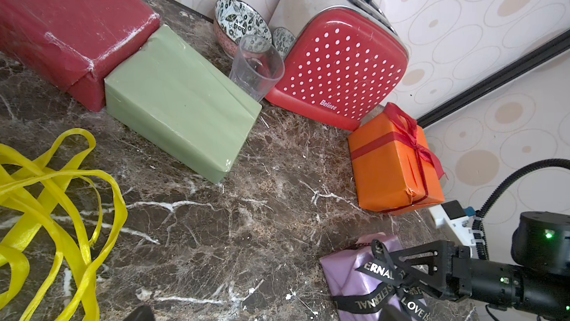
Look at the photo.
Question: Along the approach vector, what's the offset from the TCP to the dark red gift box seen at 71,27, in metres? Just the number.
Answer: 0.231

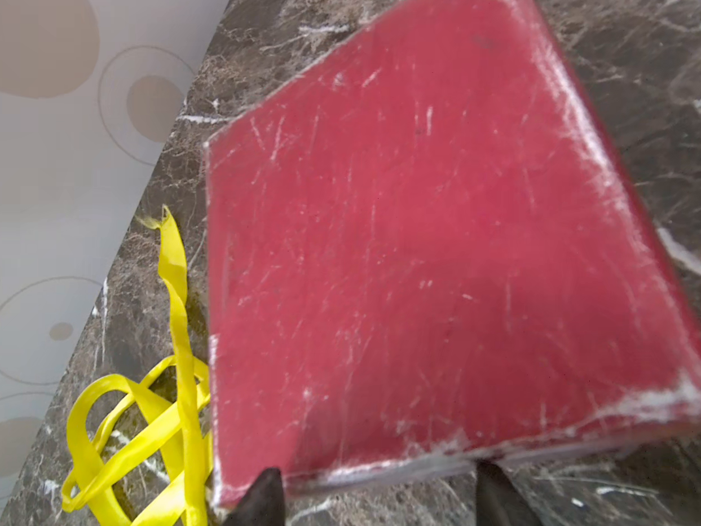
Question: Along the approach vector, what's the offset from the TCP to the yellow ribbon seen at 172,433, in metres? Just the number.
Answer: 0.092

